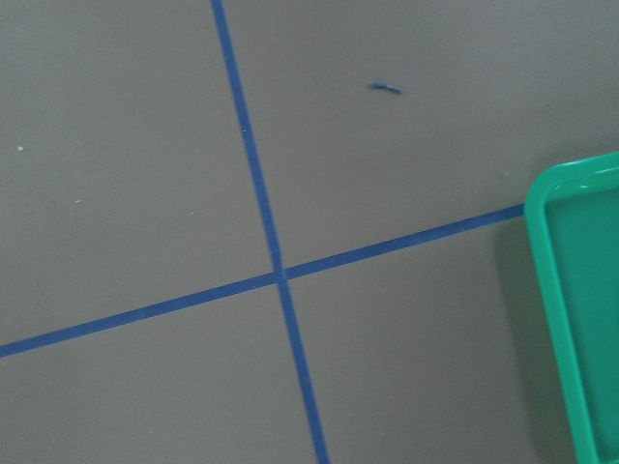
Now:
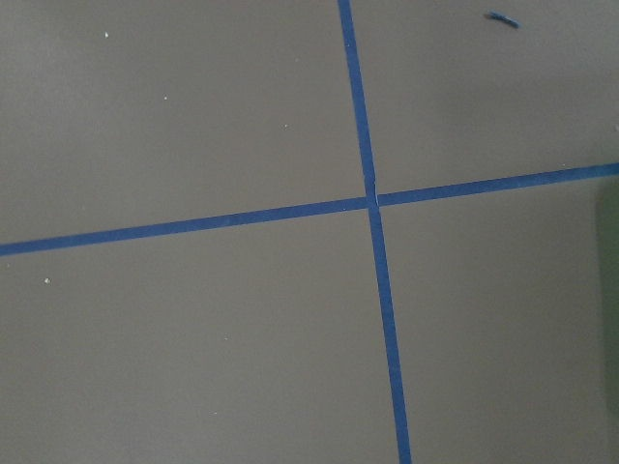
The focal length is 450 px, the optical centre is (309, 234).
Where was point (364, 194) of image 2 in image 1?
[271, 270]
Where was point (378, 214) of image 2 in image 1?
[287, 287]
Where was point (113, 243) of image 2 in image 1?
[37, 347]
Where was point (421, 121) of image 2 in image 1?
[316, 193]
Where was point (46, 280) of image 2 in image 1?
out of view
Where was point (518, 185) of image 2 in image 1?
[417, 242]
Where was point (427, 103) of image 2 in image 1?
[320, 176]
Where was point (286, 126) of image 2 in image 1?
[190, 213]
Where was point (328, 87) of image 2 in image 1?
[225, 172]
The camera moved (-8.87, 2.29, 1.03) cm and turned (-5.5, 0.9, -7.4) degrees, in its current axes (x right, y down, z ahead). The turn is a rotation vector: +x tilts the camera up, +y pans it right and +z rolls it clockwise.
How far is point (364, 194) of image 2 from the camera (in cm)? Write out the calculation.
In image 1: (271, 270)
Lens distortion: small
Corrected for the turn = (271, 270) rotated by (5.5, -0.9, 7.4) degrees = (262, 221)
Disparity in x = 262 - 364 = -102 px
Pixels from centre = 262 - 309 = -47 px
Depth = (focal length * move right - pixels from centre * move ahead) / disparity = (450 * (-8.87) - (-47) * 1.03) / (-102) = (-3991.5 - (-48.41)) / (-102) = -3943.09 / (-102) = 38.7 cm
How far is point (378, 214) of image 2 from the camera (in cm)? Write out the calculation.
In image 1: (287, 287)
Lens distortion: small
Corrected for the turn = (287, 287) rotated by (5.5, -0.9, 7.4) degrees = (276, 240)
Disparity in x = 276 - 378 = -102 px
Pixels from centre = 276 - 309 = -33 px
Depth = (focal length * move right - pixels from centre * move ahead) / disparity = (450 * (-8.87) - (-33) * 1.03) / (-102) = (-3991.5 - (-33.99)) / (-102) = -3957.51 / (-102) = 38.8 cm
